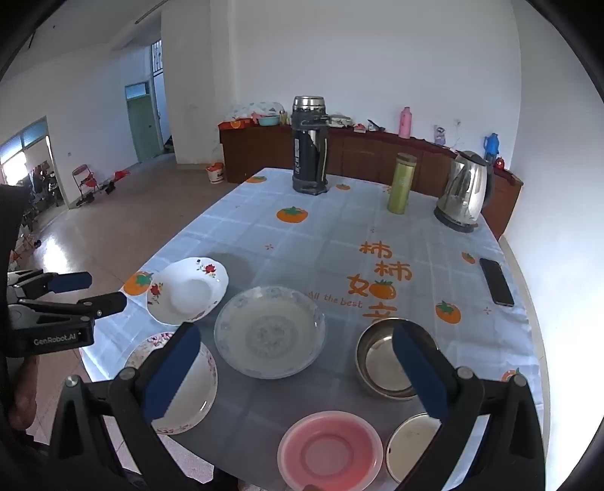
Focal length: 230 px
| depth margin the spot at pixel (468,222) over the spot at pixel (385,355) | 27.5 centimeters |
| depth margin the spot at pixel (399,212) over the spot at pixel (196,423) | 44.7 centimeters |
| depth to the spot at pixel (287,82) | 222.3 centimeters |
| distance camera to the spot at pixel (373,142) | 199.8 centimeters |
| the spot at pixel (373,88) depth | 191.7 centimeters |
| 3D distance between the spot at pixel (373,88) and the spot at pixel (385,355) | 266.9 centimeters |
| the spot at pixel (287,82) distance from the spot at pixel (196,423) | 309.2 centimeters |
